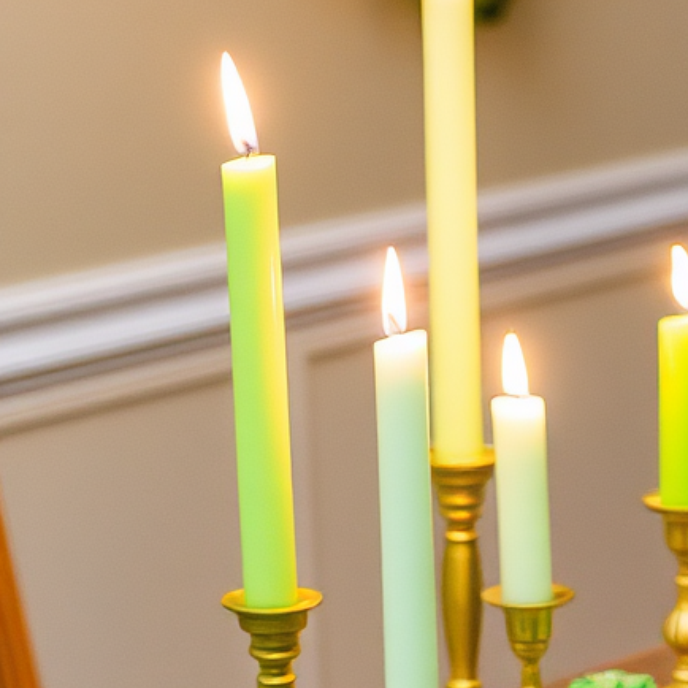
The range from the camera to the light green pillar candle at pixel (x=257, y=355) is 1.9 metres.
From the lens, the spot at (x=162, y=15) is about 3.1 metres away.
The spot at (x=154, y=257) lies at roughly 3.2 metres from the camera.
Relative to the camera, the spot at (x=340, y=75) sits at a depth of 3.3 metres.
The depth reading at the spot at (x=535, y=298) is 3.6 metres.
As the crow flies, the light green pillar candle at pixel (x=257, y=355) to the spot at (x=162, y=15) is 1.3 metres.
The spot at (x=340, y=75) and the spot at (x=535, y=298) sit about 0.3 metres from each other.
